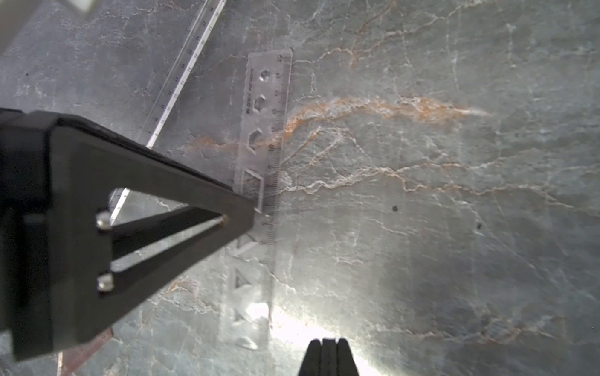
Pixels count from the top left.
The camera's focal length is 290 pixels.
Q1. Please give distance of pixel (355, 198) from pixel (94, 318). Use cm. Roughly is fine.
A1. 11 cm

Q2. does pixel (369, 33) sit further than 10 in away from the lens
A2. No

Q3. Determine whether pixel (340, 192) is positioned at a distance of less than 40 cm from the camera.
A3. Yes

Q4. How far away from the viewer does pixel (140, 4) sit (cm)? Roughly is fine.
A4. 24 cm

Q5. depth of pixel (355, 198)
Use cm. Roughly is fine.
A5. 14 cm

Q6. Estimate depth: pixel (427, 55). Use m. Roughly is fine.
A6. 0.14 m

